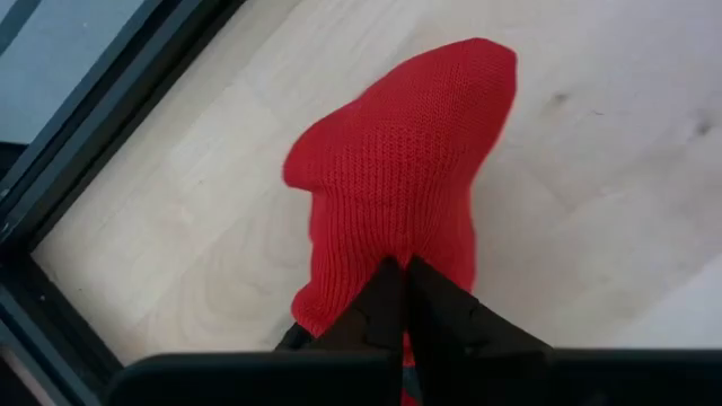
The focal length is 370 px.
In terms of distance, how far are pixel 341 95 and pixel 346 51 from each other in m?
0.02

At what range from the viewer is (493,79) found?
0.313ft

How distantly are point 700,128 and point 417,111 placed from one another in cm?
11.4

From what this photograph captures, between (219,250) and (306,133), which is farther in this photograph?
(219,250)

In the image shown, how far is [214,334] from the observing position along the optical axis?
6.59 inches

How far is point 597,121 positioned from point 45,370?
0.839 ft

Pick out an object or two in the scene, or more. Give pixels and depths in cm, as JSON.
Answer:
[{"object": "red glove", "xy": [402, 179], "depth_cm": 9.3}]

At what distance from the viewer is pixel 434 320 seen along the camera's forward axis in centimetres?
7.1

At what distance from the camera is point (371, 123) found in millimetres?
98

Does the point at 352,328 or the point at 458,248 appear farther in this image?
the point at 458,248

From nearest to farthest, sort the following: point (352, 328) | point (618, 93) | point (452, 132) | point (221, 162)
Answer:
point (352, 328) → point (452, 132) → point (618, 93) → point (221, 162)

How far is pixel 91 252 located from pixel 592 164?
0.736 feet

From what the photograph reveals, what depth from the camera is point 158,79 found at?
15.8 cm

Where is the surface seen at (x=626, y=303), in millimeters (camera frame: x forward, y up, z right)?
(139, -37, 101)

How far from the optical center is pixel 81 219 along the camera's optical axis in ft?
0.57

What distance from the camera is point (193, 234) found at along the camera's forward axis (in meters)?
0.17

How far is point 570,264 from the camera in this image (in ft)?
0.46

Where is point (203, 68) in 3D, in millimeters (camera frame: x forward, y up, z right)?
(160, 61, -70)
